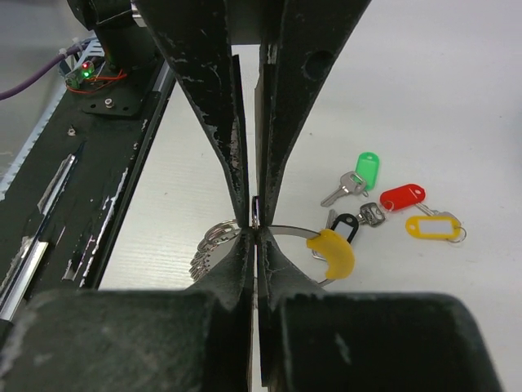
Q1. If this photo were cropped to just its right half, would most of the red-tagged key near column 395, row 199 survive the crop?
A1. yes

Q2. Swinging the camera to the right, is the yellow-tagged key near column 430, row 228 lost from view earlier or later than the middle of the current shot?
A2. later

